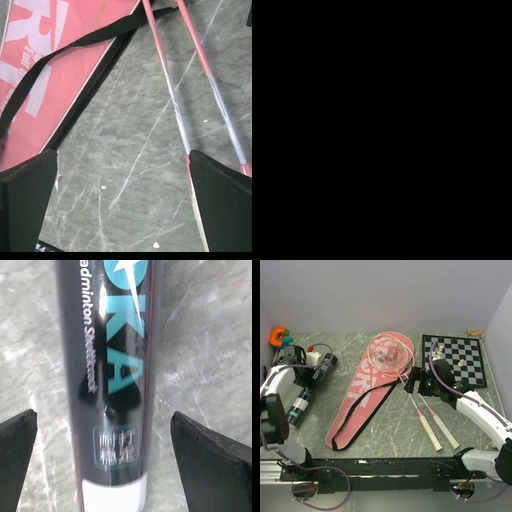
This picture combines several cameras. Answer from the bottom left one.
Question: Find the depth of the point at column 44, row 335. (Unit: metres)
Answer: 0.195 m, roughly.

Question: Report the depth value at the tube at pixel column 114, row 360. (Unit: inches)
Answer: Its depth is about 5.2 in.

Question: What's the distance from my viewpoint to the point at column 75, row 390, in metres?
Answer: Close to 0.150 m.

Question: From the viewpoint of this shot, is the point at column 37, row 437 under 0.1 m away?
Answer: No

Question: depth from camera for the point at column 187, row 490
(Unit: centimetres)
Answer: Looks like 11.7 cm.

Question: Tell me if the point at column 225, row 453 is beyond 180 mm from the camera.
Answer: No

